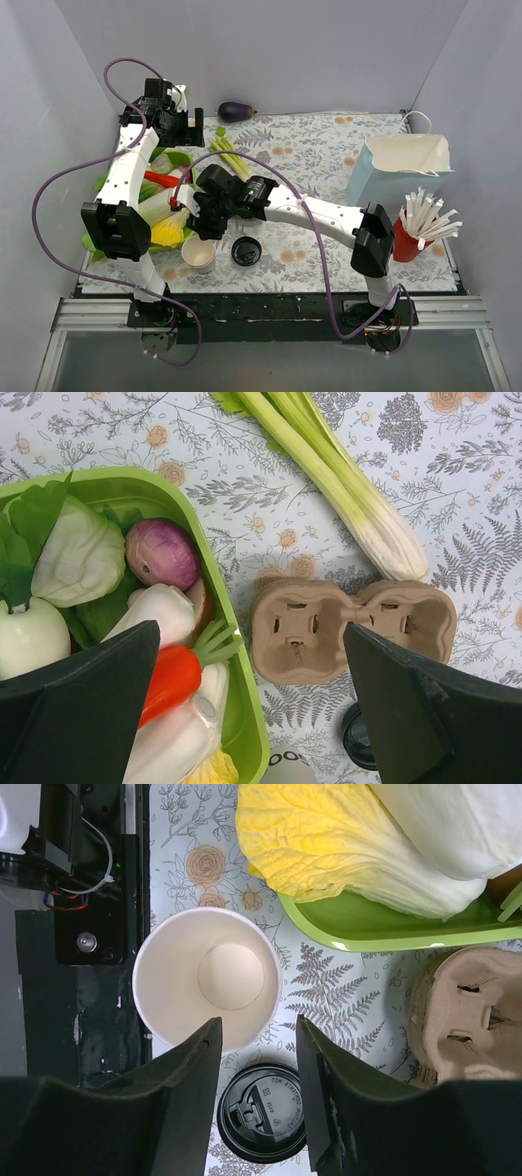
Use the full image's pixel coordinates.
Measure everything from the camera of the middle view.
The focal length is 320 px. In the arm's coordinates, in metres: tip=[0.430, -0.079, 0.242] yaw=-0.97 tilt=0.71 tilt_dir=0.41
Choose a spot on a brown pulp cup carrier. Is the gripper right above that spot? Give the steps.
Brown pulp cup carrier: pixel (326, 629)
Spot straight below the gripper: (221, 572)
Error right in the picture ≈ 0.109 m
Error up in the picture ≈ -0.057 m
Picture right, in the arm's axes = (cos(yaw), sin(yaw)) = (cos(-0.97), sin(-0.97)) = (0.565, -0.825)
Picture up, in the arm's axes = (-sin(yaw), cos(yaw)) = (0.825, 0.565)
Move = error right × picture right + error up × picture up = 0.109 × (0.565, -0.825) + (-0.057) × (0.825, 0.565) = (0.015, -0.122) m
Target = tip + move = (0.430, -0.079) + (0.015, -0.122) = (0.445, -0.201) m
Length of the move = √(0.015² + (-0.122)²) = 0.123 m
Lined up (within 0.02 m)? 0.123 ≥ 0.02, so no
